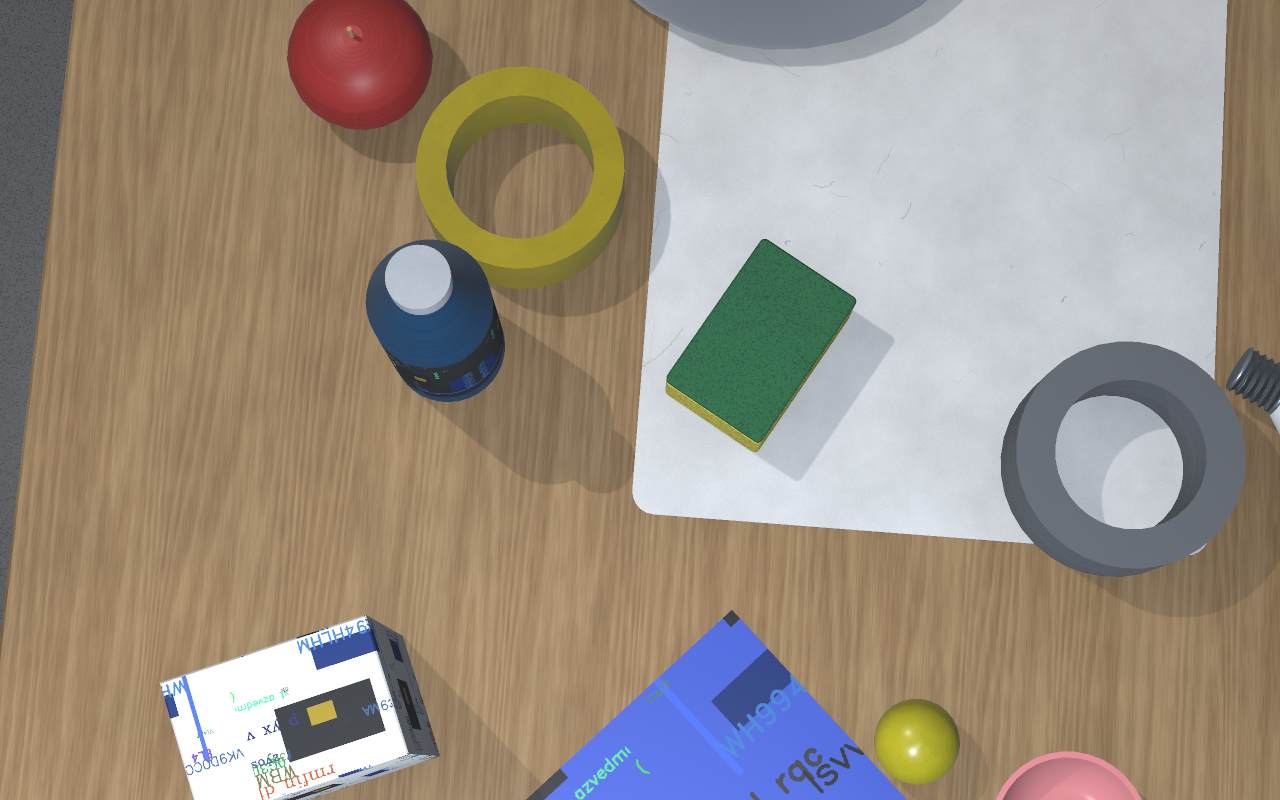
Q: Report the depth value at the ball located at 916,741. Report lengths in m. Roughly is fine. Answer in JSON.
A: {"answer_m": 1.08}
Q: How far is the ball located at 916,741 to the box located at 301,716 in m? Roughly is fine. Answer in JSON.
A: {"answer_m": 0.31}
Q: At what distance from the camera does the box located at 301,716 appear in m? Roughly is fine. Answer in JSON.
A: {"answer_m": 0.97}
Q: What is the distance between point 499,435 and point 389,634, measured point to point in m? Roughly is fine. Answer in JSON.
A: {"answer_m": 0.14}
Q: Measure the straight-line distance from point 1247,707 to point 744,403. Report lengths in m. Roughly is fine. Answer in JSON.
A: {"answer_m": 0.30}
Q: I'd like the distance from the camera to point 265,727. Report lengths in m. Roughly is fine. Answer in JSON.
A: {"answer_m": 0.97}
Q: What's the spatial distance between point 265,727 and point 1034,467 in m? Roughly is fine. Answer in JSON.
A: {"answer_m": 0.40}
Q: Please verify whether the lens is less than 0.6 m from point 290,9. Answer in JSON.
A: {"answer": false}
